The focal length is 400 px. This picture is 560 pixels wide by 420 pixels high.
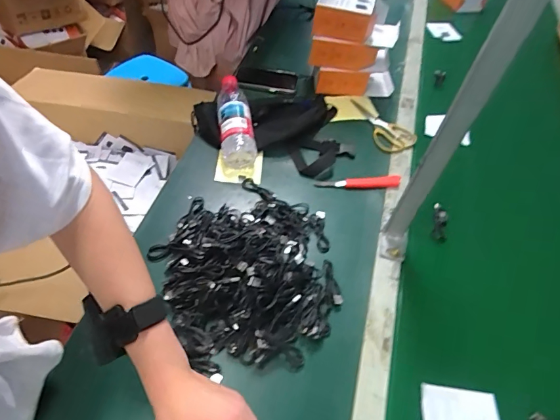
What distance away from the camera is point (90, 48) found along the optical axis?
1.955 meters

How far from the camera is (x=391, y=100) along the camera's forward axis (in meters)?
0.963

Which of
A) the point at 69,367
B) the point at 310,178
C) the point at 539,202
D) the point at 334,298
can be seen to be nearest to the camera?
the point at 69,367

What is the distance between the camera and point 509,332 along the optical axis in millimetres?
1012

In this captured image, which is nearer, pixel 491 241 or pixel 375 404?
pixel 375 404

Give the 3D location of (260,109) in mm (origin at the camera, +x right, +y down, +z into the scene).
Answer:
(-41, -211, 830)

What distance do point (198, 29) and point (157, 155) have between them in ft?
1.129

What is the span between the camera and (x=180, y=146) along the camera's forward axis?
95.6cm

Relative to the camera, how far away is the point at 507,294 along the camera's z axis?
40.18 inches

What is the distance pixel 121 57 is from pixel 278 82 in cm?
144.5

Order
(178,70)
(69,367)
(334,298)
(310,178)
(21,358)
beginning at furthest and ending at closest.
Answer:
(178,70)
(310,178)
(334,298)
(69,367)
(21,358)

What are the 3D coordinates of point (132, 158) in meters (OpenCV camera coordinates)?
(-0.370, -0.129, 0.967)

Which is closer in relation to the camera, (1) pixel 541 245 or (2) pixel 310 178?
(2) pixel 310 178

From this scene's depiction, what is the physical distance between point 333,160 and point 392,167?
124 millimetres

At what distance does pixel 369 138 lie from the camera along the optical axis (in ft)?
2.828

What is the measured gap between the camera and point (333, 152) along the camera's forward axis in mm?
808

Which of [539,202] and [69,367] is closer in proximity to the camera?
[69,367]

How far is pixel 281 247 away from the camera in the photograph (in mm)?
593

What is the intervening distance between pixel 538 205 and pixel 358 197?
495 millimetres

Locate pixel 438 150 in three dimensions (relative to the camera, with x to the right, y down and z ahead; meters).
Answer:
(0.222, -0.084, 0.581)

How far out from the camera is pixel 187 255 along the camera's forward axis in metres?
0.597

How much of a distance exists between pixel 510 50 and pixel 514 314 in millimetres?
770

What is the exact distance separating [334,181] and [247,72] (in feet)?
1.285
